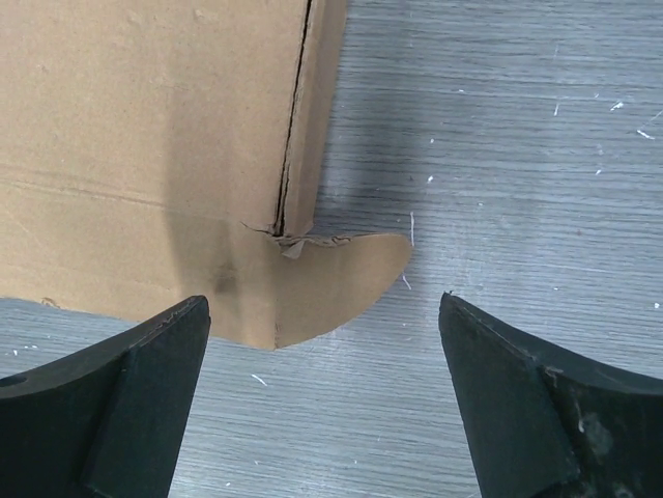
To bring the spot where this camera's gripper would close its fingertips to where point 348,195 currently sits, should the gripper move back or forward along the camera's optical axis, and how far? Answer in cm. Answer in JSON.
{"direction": "forward", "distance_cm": 4.8}

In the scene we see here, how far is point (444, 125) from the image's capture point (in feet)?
0.615

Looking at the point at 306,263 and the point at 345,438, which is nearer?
the point at 306,263

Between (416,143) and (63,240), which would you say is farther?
(416,143)

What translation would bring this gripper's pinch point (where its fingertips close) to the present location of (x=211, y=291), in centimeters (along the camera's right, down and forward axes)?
(-4.0, -0.4, 0.2)

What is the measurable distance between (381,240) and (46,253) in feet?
0.424

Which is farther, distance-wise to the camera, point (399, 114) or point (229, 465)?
point (229, 465)

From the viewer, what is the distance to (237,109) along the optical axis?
13.4cm

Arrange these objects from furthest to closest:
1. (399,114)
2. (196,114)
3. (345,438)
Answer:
(345,438) > (399,114) > (196,114)

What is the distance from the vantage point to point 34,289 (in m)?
0.163

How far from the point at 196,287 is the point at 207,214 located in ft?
0.096

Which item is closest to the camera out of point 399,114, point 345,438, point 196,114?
point 196,114

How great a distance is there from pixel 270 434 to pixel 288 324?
0.336 ft

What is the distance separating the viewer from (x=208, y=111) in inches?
5.30

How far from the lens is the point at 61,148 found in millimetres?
143

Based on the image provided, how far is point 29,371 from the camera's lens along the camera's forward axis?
0.083 metres

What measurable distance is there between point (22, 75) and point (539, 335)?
0.798 ft

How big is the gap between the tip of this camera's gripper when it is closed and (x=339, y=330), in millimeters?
66

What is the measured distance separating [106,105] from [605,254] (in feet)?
0.725

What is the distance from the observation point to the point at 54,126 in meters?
0.141

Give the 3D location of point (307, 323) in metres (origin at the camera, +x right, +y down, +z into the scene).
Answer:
(-0.007, 0.027, 0.159)

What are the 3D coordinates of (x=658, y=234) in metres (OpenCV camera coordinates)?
(0.155, -0.009, 0.188)

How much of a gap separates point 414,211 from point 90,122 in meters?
0.139

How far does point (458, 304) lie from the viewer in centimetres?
13.1

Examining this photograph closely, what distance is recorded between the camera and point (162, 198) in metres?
0.142

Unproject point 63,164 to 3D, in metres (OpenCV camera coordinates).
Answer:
(-0.094, -0.032, 0.144)

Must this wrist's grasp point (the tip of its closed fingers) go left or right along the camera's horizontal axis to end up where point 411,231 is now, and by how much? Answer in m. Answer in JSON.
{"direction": "right", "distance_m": 0.044}
